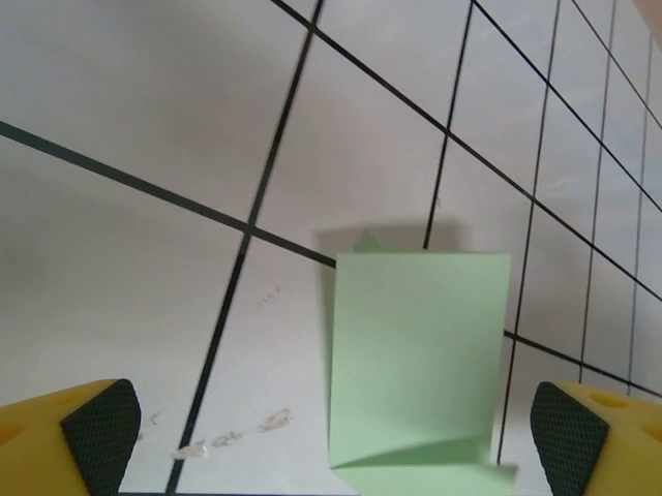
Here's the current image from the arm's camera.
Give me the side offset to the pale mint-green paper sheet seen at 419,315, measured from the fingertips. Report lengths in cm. right 4.1
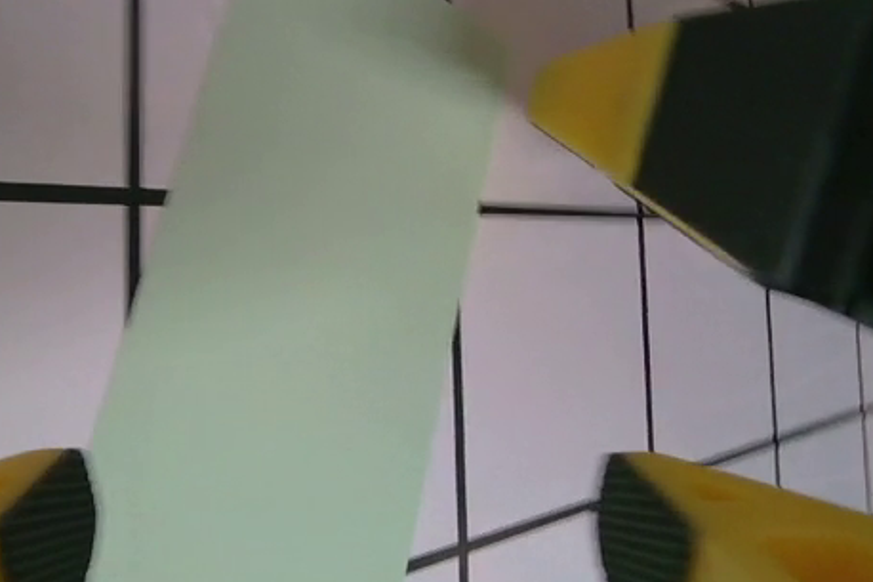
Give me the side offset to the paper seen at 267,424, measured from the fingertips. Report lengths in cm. left 1.8
